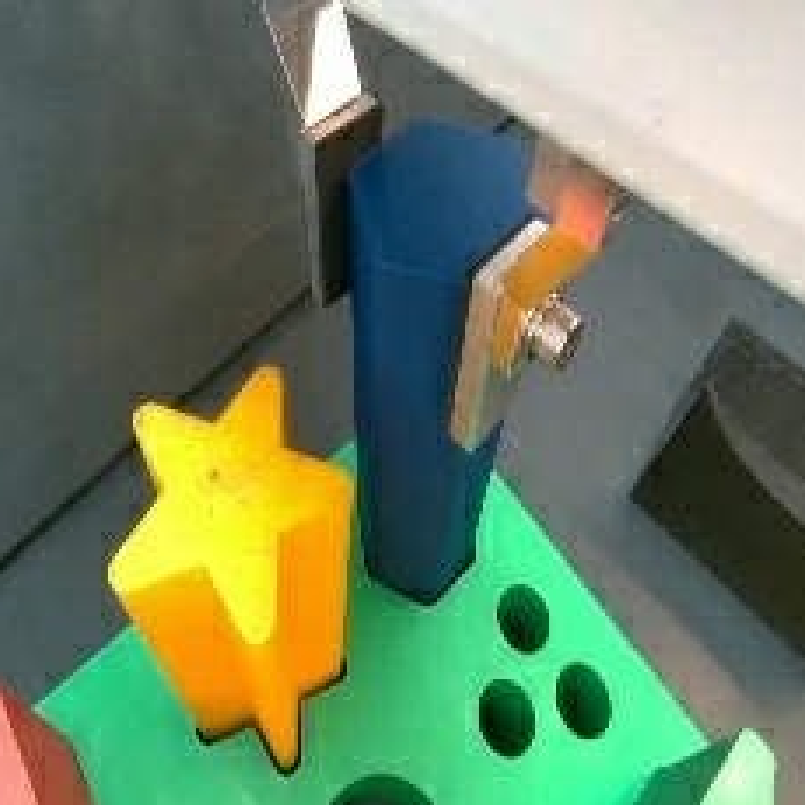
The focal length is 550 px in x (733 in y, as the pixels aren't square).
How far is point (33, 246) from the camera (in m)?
0.25
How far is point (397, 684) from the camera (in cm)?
20.8
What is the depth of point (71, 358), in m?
0.27
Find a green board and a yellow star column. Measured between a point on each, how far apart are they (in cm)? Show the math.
Green board: at (509, 715), depth: about 22.9 cm
Yellow star column: at (236, 575), depth: about 11.5 cm
Gap across the image: about 10.7 cm
Depth gap = 22.9 - 11.5 = 11.4 cm
Total distance = sqrt(gap across the image^2 + depth gap^2) = sqrt(10.7^2 + 11.4^2) = 15.6 cm
